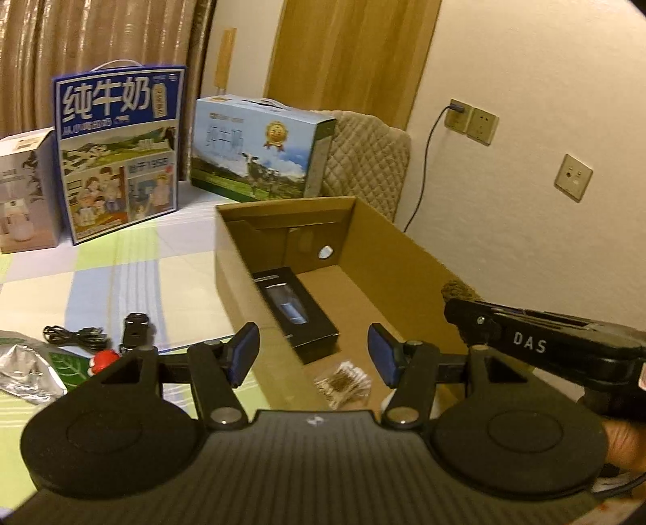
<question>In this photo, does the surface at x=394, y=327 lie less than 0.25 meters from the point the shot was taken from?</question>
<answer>nope</answer>
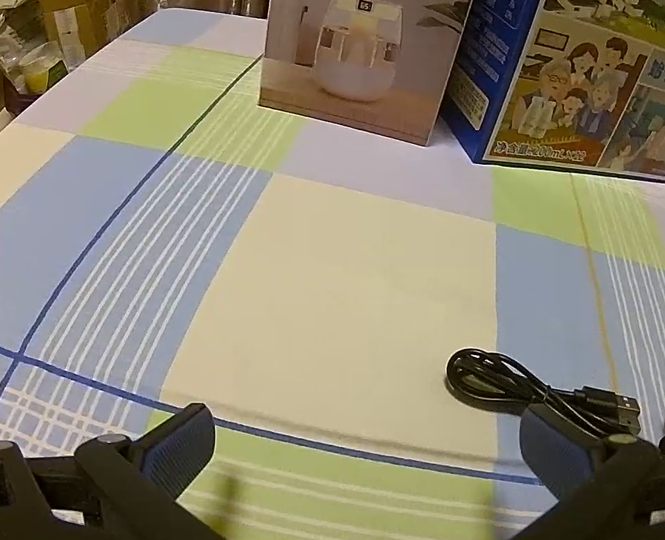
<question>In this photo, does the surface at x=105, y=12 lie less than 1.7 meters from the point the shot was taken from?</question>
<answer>yep</answer>
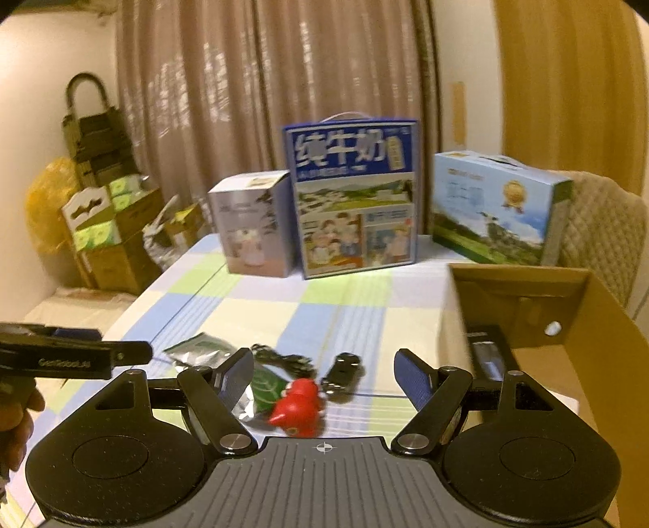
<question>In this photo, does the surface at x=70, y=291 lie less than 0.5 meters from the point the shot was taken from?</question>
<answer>nope</answer>
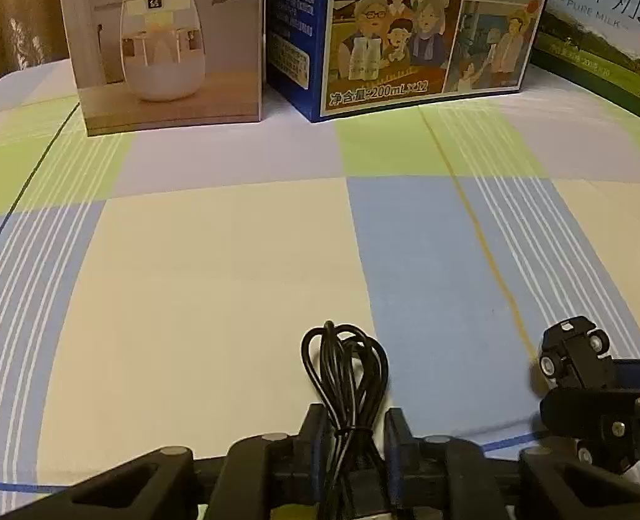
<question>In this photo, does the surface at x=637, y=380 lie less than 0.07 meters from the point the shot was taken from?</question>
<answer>nope</answer>
